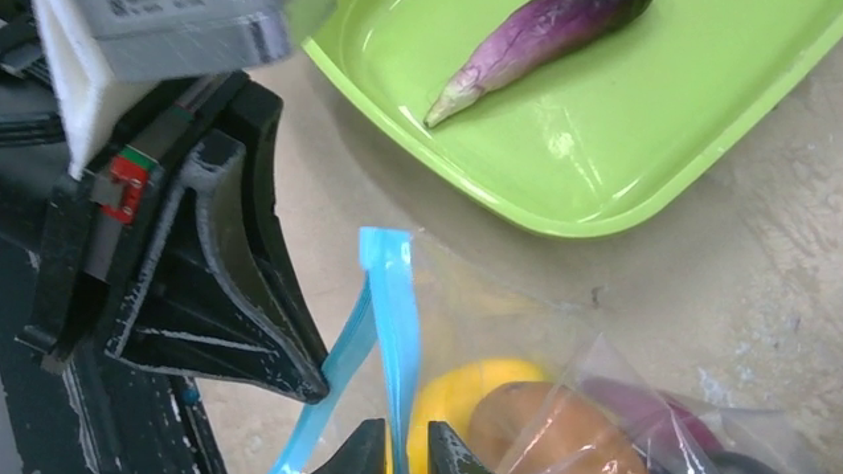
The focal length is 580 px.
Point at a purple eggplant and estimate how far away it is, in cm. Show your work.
Pixel: (597, 0)
Edges: (520, 7), (549, 61)
Span in the image = sqrt((549 - 520)^2 + (61 - 7)^2) = 61 px
Actual span ≈ 3.8 cm
Distance from the camera = focal length * actual span / span in the image = 580 * 3.8 / 61 = 36.1 cm
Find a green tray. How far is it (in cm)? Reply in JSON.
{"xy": [585, 143], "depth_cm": 37.3}
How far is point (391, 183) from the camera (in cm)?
39.2
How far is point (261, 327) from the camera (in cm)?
19.9
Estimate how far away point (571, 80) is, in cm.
38.5
